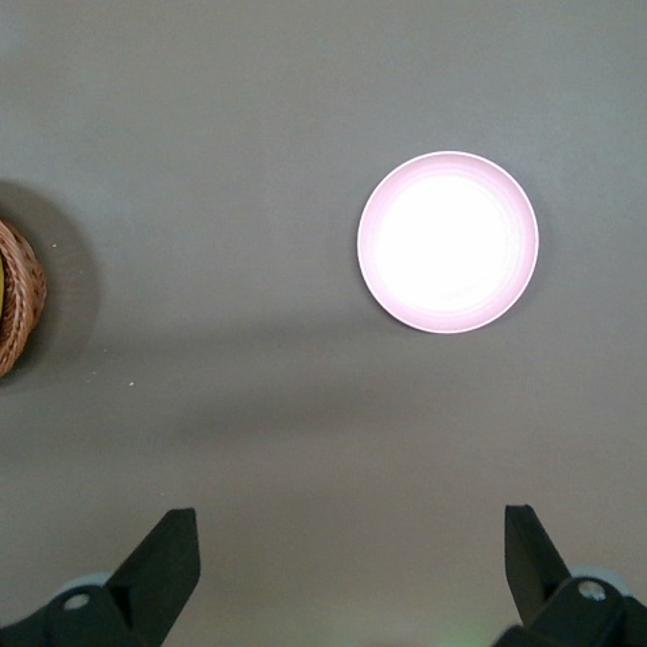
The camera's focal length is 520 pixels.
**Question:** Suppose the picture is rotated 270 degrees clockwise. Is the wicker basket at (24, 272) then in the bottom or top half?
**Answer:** bottom

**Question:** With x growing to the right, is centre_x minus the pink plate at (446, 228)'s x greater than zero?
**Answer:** no

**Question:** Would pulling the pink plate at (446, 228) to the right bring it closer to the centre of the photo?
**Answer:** no

